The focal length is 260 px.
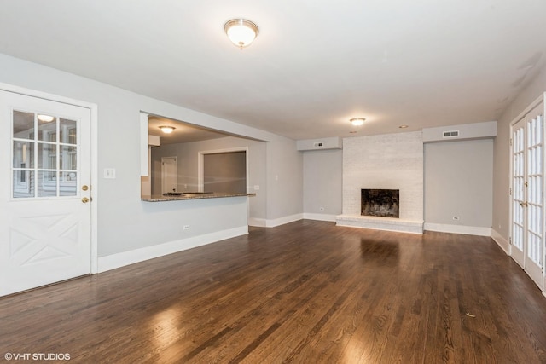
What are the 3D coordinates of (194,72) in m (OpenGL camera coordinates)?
(-0.93, 1.31, -3.14)

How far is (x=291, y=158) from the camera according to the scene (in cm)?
788

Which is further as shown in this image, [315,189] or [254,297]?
[315,189]

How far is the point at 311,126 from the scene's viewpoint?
6.11 metres

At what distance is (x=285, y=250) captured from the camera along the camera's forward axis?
15.3ft

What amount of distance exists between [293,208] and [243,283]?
4967 mm

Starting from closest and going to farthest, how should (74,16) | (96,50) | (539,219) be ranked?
(74,16) < (96,50) < (539,219)

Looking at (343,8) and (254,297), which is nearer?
(343,8)

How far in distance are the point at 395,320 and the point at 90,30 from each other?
12.0 feet

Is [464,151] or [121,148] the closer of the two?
[121,148]

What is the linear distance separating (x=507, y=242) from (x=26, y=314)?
6608 mm

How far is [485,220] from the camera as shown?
6.02 meters

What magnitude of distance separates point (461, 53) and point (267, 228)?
204 inches

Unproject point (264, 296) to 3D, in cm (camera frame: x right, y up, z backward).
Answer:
(-9, -121, -279)

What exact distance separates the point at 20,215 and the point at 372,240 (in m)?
5.45

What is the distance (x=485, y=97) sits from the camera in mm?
4035

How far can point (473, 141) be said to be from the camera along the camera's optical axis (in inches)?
241

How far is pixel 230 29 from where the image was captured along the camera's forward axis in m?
2.16

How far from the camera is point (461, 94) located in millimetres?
3875

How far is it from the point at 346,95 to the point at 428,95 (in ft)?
4.01

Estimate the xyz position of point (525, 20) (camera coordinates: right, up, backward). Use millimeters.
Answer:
(2026, 1296, -2127)

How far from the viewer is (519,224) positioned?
156 inches

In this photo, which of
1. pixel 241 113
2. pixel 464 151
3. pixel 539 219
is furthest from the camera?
pixel 464 151
